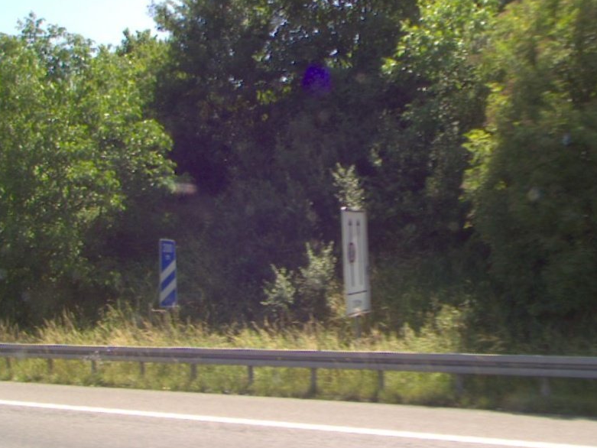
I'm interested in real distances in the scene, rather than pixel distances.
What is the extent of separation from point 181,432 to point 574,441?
467 cm

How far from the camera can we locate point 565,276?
48.0 feet

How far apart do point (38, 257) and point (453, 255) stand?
11.5 metres

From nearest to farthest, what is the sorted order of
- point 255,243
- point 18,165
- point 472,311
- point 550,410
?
point 550,410, point 472,311, point 255,243, point 18,165

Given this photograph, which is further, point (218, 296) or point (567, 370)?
point (218, 296)

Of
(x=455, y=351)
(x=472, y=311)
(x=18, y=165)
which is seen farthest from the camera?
(x=18, y=165)

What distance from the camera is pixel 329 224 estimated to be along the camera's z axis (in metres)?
20.4

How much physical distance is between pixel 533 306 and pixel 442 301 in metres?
2.10

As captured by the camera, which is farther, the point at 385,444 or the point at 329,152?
the point at 329,152

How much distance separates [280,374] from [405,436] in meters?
5.65

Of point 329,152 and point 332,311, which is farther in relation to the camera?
point 329,152

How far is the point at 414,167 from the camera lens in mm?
20761

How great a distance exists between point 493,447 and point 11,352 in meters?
12.4

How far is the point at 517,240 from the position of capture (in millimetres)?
16196

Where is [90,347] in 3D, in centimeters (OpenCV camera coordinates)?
(-453, 257, 1589)

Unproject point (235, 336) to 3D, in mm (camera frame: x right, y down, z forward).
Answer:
(-1480, 2529, 17441)

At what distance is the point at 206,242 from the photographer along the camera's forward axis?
925 inches

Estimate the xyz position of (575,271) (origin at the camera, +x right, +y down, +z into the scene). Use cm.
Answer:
(516, 87, 1437)

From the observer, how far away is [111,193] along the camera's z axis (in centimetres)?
2228

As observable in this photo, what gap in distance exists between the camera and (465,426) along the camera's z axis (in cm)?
971

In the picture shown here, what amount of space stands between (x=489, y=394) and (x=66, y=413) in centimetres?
670

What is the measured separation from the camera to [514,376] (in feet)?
38.5

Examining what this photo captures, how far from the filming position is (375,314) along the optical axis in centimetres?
1763
